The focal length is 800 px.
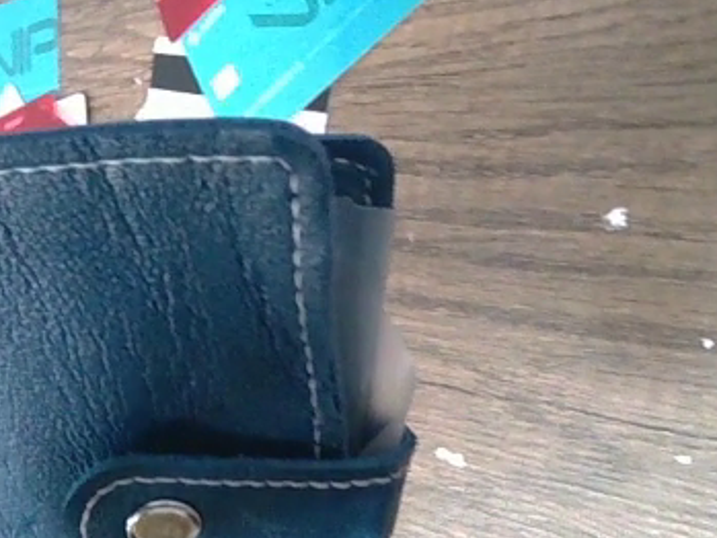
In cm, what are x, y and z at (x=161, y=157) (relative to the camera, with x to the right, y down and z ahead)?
(-2.0, -1.1, 8.0)

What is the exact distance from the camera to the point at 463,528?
0.22m

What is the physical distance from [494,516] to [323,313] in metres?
0.15

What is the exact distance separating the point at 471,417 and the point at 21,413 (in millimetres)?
149

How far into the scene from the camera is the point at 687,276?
0.19m

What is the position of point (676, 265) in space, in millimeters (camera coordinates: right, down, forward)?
(72, 0, 191)

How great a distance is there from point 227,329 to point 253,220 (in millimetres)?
14

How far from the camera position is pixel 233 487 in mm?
98

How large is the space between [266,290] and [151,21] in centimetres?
23.8

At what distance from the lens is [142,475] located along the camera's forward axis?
95 mm

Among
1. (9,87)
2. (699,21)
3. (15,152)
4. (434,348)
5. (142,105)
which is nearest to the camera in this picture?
(15,152)

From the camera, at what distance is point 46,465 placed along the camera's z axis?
0.318 ft

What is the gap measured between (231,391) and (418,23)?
16.2 cm

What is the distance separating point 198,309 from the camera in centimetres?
8.9

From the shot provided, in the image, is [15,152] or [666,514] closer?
[15,152]

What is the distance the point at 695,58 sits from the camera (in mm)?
189

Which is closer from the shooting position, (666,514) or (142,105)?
(666,514)

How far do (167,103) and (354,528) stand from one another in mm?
220

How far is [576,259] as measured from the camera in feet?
0.67

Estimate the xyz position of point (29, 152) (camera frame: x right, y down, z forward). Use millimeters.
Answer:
(-33, -12, 79)

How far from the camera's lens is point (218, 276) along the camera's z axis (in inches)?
3.44

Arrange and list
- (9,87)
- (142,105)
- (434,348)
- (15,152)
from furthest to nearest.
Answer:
(9,87)
(142,105)
(434,348)
(15,152)

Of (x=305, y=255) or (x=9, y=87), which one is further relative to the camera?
(x=9, y=87)
